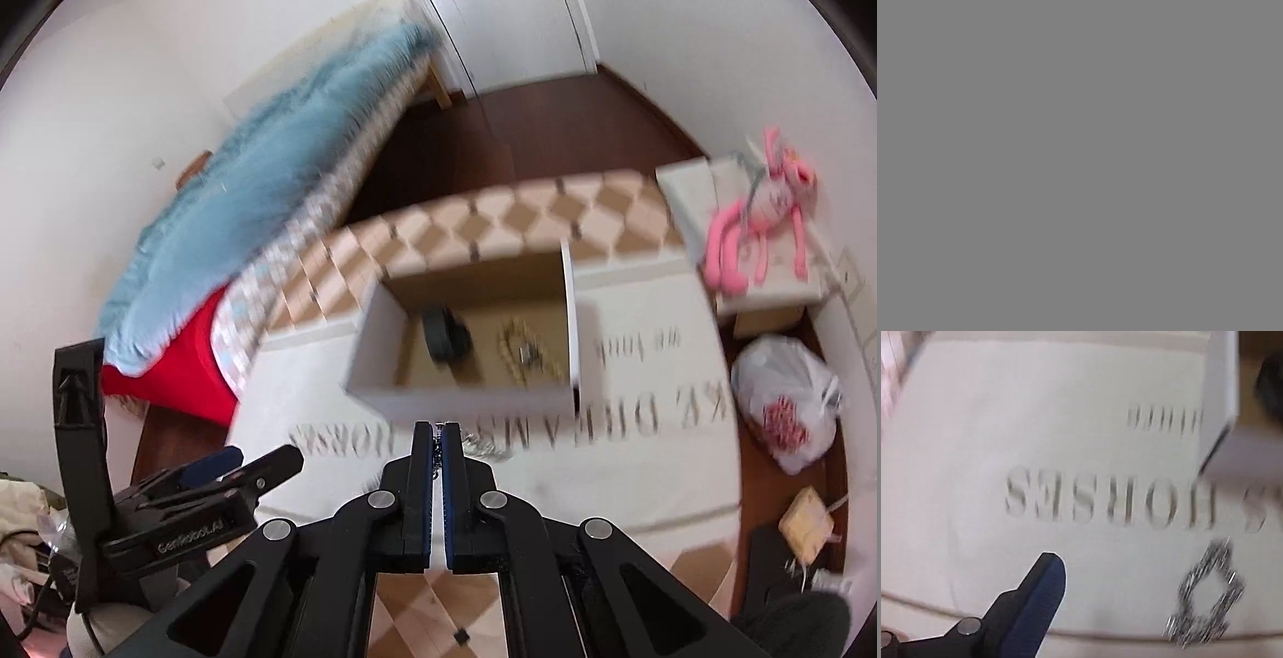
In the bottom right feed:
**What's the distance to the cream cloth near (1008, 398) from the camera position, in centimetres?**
25.0cm

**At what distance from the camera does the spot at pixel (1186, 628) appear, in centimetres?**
19.1cm

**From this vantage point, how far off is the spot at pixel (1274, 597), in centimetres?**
18.9cm

